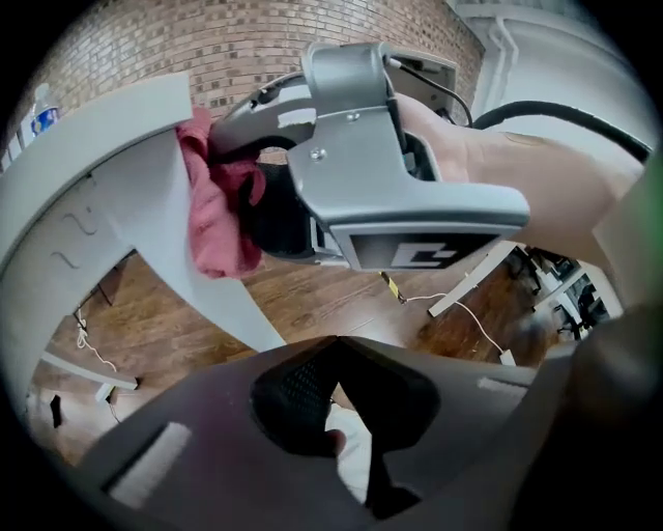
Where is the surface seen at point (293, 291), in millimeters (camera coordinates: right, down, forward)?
(-220, 169, 812)

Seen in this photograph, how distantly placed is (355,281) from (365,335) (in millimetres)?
308

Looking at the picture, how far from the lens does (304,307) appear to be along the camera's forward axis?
760mm

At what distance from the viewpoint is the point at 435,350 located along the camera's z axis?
0.65 metres

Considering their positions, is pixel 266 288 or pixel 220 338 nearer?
pixel 220 338

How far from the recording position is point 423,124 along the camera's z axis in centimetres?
6.2

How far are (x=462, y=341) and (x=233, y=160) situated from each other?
1112 mm

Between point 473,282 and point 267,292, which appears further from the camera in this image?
point 267,292

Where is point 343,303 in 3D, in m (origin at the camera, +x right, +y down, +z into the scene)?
(0.045, 0.224, 0.794)

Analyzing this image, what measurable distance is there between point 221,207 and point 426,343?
0.92 meters

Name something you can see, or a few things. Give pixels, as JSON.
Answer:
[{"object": "slanting white table leg", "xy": [171, 224]}]

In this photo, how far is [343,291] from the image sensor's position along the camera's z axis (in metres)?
0.84

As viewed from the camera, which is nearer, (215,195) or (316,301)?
(215,195)

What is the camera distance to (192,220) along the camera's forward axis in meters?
0.10

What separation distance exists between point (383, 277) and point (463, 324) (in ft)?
1.88

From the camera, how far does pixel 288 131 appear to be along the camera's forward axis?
0.271 ft

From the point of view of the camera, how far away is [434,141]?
0.06m

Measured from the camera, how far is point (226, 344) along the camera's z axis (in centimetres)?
58.6
